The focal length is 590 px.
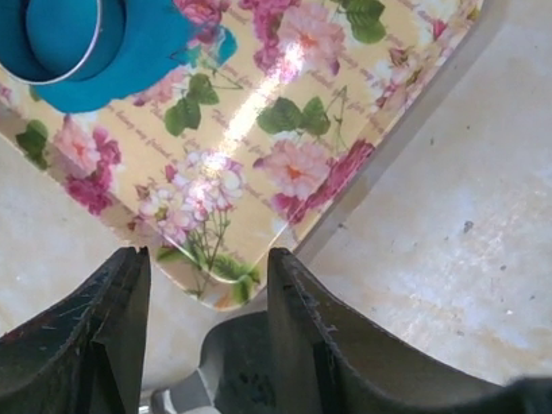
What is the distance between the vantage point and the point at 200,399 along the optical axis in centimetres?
34.2

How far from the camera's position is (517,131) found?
276 mm

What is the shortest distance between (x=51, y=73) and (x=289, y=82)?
0.136 m

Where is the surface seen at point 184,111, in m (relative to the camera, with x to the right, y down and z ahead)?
(-0.050, -0.051, 0.308)

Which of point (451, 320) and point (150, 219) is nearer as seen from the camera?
point (451, 320)

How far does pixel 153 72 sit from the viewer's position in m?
0.305

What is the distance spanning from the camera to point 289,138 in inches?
11.74

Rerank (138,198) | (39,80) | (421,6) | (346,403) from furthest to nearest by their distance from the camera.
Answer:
(138,198) → (39,80) → (421,6) → (346,403)

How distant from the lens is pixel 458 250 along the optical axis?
0.965ft

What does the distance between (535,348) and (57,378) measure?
27.6cm

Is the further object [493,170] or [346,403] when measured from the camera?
[493,170]

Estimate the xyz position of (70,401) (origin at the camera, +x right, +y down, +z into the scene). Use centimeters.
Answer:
(-2.5, 2.3, 6.9)

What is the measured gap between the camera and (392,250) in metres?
0.302

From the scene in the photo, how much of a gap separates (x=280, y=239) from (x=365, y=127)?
0.073 metres

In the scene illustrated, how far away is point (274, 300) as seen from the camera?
0.409 feet

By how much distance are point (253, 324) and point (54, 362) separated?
0.758 ft

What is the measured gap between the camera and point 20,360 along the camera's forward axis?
0.075m
